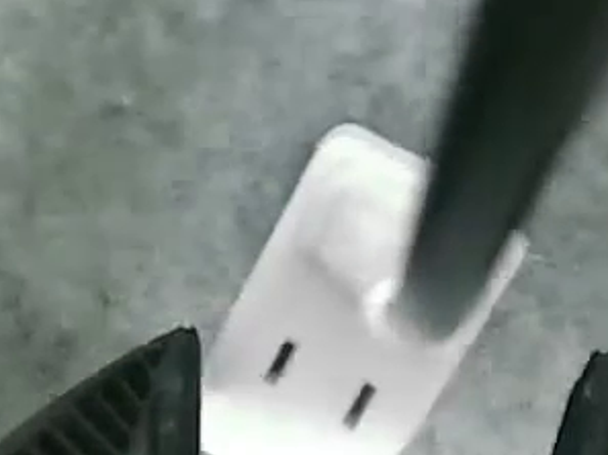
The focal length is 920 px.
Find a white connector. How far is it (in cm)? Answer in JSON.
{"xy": [318, 388], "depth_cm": 12.7}
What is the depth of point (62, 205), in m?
0.140
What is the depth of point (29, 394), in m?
0.148
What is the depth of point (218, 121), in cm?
13.6
